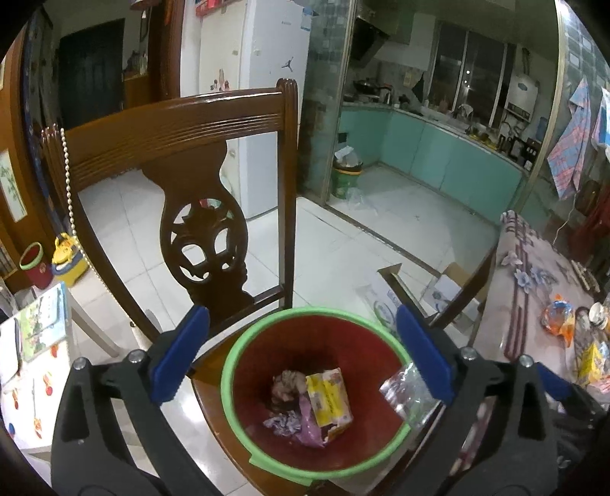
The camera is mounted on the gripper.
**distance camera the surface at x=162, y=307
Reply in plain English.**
The camera is 1.00 m from the surface at x=162, y=307.

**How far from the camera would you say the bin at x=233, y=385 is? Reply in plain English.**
Looks like 0.23 m.

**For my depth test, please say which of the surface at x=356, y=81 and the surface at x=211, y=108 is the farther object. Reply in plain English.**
The surface at x=356, y=81 is the farther one.

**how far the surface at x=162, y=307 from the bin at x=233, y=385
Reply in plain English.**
Looks like 1.01 m.

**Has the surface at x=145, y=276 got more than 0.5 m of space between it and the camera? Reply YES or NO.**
YES

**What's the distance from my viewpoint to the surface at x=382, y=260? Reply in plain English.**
1.41 m from the camera.

